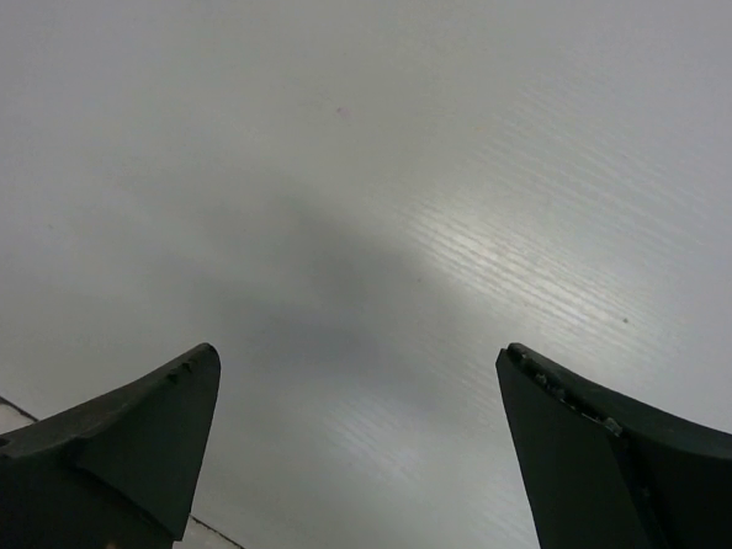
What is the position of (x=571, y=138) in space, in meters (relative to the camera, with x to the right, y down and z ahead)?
(0.113, -0.075, 0.266)

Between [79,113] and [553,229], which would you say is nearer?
[553,229]

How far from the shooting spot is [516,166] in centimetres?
26.9

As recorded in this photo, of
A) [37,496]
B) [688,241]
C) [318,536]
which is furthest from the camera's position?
[318,536]

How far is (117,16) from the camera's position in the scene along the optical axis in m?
0.29

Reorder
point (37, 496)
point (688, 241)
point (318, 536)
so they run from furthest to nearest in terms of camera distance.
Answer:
point (318, 536) > point (688, 241) > point (37, 496)

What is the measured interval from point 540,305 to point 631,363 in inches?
2.35

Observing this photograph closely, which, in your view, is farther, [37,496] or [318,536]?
[318,536]

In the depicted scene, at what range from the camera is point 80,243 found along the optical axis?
0.29 metres

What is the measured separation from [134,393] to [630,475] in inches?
3.76

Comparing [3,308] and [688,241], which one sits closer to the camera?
[688,241]

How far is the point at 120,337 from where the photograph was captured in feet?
0.97

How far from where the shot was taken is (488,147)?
270mm

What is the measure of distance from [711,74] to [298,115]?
0.739ft

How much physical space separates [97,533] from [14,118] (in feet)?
1.01

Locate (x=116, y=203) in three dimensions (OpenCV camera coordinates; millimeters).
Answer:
(-151, -43, 291)

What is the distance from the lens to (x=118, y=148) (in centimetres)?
28.9

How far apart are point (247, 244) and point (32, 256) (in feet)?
0.45

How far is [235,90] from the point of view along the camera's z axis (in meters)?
0.28

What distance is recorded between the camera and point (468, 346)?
0.28 m

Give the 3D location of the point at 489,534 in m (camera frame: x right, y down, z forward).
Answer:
(0.072, 0.152, 0.279)

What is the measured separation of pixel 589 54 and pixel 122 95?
0.883ft

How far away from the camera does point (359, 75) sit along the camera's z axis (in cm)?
27.5
